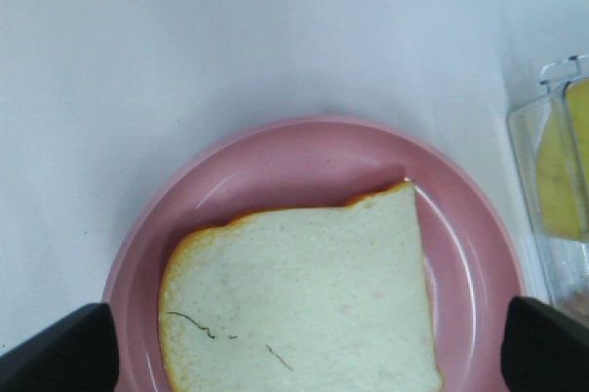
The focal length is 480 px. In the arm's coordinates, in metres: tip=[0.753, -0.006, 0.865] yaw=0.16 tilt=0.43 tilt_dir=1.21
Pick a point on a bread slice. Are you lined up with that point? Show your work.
Bread slice: pixel (295, 312)
Spot straight below the gripper: (254, 275)
Gap right in the picture ≈ 0.019 m
Gap up in the picture ≈ -0.018 m
Picture right, in the arm's axes = (cos(yaw), sin(yaw)) = (cos(0.16), sin(0.16)) = (0.987, 0.159)
Picture up, in the arm's axes = (-sin(yaw), cos(yaw)) = (-0.159, 0.987)
Move = gap right · picture right + gap up · picture up = 0.019 · (0.987, 0.159) + (-0.018) · (-0.159, 0.987) = (0.022, -0.015) m
Goal = tip + move = (0.753, -0.006) + (0.022, -0.015) = (0.775, -0.021) m
Length of the move = √(0.022² + (-0.015)²) = 0.027 m
Lined up (within 0.02 m)? 0.027 ≥ 0.02, so no
